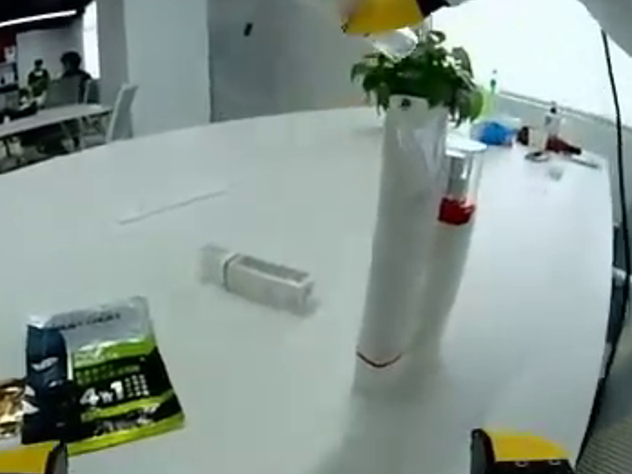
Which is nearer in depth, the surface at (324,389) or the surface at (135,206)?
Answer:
Looks like the surface at (324,389).
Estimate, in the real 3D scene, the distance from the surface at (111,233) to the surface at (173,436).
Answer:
About 13.3 in apart.
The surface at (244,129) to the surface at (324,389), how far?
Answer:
It's about 39.3 in.
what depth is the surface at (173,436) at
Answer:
The depth is 8.2 in.
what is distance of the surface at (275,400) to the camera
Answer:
About 9.7 in.
